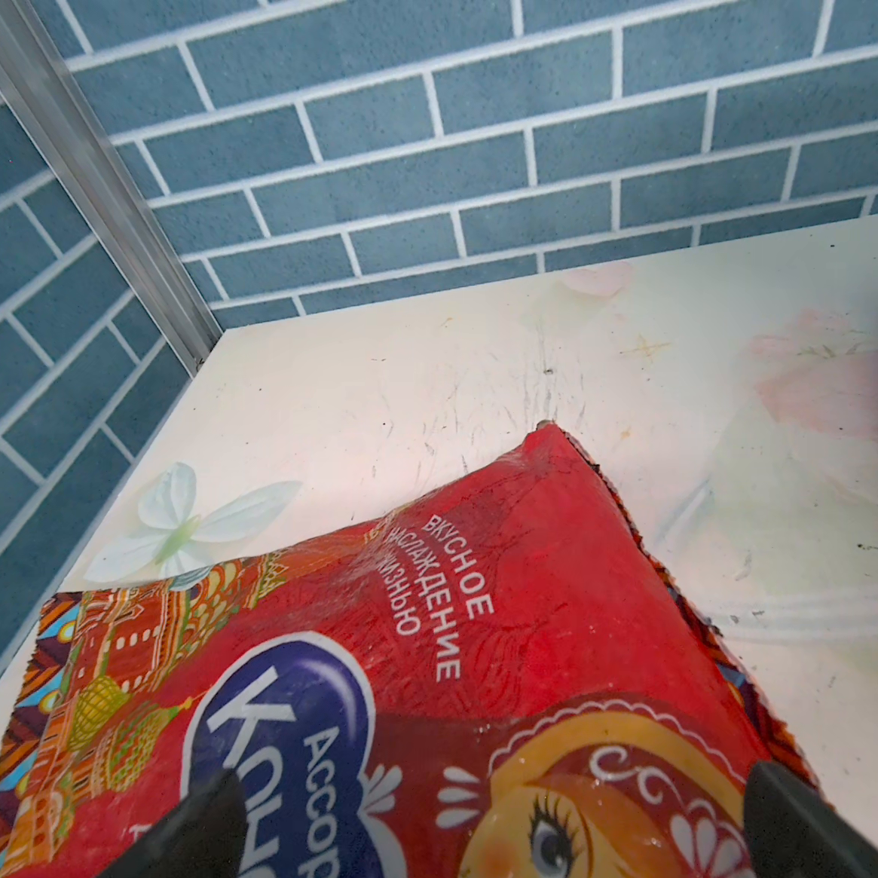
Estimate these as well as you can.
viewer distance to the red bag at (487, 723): 0.111 metres.
